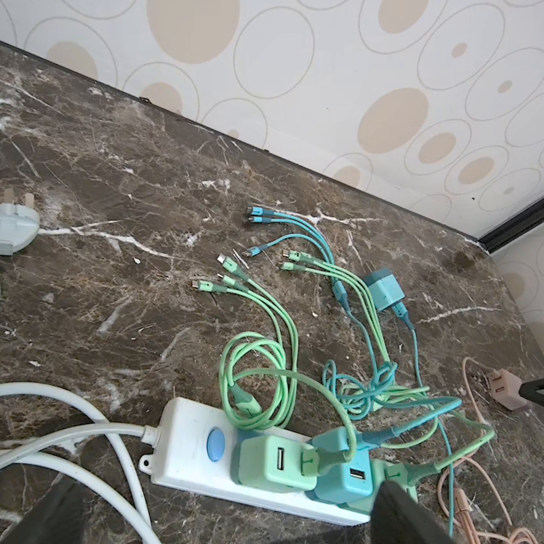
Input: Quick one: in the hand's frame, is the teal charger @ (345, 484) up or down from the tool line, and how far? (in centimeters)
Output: 12.6 down
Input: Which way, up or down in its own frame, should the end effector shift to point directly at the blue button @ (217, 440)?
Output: down
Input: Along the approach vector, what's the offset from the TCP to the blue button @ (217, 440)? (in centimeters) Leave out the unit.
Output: 12.7
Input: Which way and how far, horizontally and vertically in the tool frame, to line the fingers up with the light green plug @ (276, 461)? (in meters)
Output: 0.033 to the right / 0.100 down
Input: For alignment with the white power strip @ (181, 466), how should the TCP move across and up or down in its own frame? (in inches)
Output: 1.1 to the left / 4.5 down
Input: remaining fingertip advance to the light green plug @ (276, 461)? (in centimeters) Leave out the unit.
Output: 9.7
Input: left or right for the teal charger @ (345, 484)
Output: right
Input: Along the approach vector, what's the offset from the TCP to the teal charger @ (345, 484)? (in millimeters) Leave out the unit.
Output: 102
